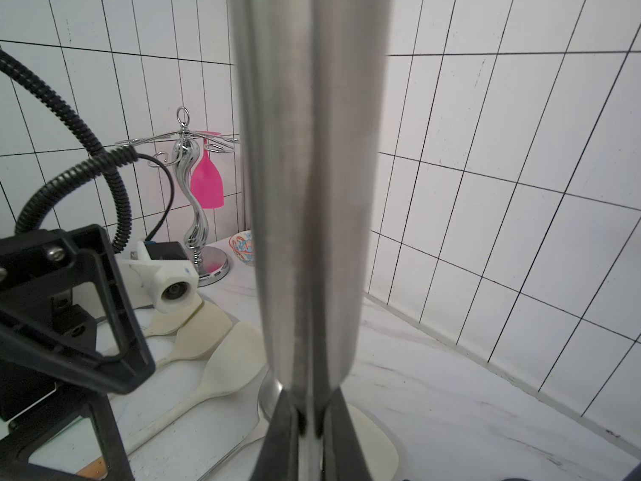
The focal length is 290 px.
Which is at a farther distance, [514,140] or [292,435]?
[514,140]

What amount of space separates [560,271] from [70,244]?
1.875ft

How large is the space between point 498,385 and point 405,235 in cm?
28.3

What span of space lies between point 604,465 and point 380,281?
40.8 cm

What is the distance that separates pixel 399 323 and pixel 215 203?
50.7 cm

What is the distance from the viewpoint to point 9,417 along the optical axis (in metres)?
0.157

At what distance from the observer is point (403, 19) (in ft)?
1.617

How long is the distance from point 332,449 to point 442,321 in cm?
58.8

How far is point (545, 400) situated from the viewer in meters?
0.492

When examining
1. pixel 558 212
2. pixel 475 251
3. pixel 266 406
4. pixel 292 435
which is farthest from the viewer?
pixel 475 251

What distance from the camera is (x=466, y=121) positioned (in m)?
0.472

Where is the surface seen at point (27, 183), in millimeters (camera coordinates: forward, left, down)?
(529, 570, -103)

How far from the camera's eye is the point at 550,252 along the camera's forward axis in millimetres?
446

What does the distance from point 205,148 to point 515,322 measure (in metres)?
0.718

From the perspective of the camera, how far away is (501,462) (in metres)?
0.389

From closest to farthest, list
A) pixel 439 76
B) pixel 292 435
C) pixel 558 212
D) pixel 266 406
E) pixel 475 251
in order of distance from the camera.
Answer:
1. pixel 292 435
2. pixel 266 406
3. pixel 558 212
4. pixel 439 76
5. pixel 475 251

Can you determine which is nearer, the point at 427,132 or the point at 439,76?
the point at 439,76

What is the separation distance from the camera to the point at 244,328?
48.0 centimetres

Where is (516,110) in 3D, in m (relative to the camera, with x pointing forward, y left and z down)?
(0.427, -0.284, -0.176)

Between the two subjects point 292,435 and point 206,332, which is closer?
point 292,435

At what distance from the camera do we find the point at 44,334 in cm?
10.6

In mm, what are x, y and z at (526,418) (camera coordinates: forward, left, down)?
(444, -307, 248)

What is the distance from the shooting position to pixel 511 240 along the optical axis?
18.72 inches
